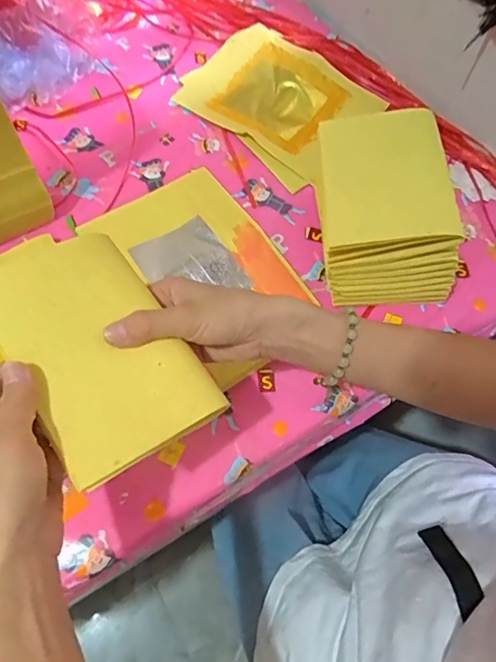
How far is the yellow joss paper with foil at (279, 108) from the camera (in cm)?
60.1
